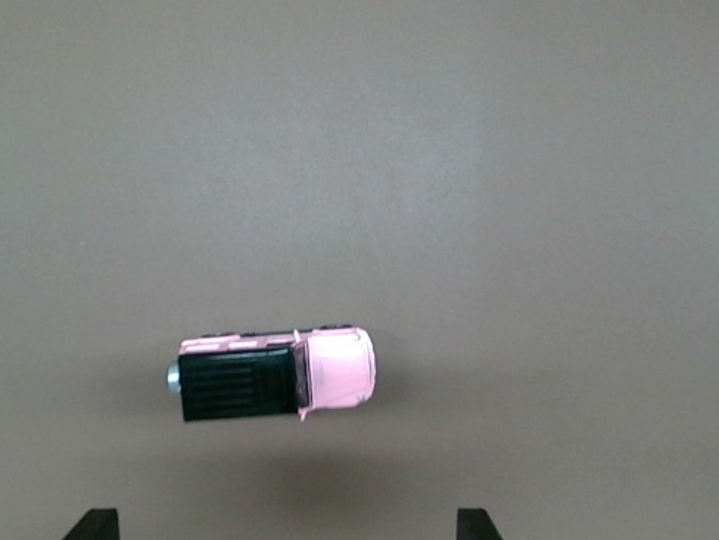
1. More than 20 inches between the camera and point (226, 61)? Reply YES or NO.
NO
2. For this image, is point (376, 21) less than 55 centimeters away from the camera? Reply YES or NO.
YES
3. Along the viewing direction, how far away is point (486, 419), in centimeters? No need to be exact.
39
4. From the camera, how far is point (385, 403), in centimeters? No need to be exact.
39
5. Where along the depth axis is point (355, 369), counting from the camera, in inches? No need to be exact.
14
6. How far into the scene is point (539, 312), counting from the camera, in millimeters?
394
